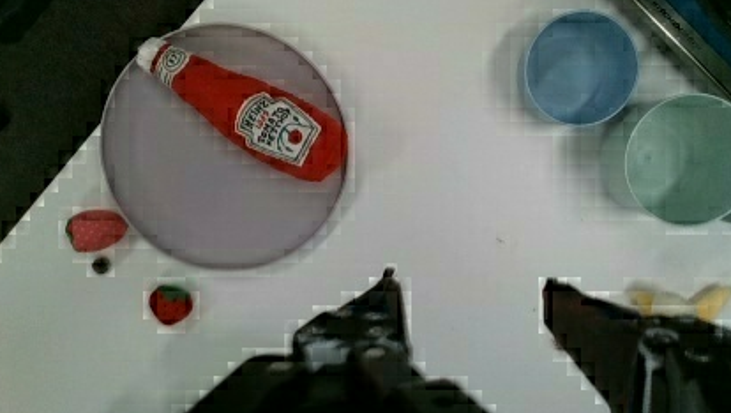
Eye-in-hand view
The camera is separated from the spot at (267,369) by 10.3 cm.
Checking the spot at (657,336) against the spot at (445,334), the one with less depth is the spot at (657,336).
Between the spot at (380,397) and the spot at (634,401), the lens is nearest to the spot at (380,397).
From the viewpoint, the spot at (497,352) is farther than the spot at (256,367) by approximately 46.3 cm.
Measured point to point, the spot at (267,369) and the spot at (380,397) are 2.5 cm apart.
